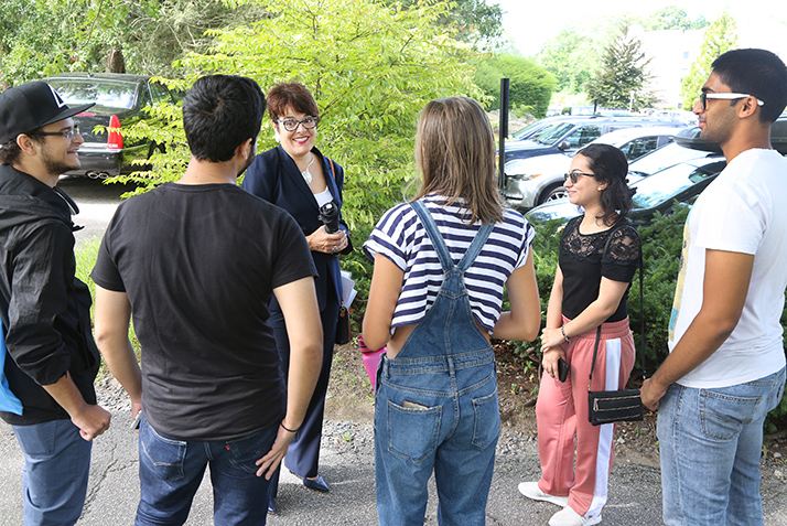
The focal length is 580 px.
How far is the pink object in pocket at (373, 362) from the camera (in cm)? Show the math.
Edges: (360, 334), (375, 389)
Physical size ≈ 21.1 cm
Size in the image = √((375 - 360)² + (389 - 334)²) = 57 px
Depth = focal length · physical size / size in the image = 580 · 21.1 / 57 = 214.7 cm
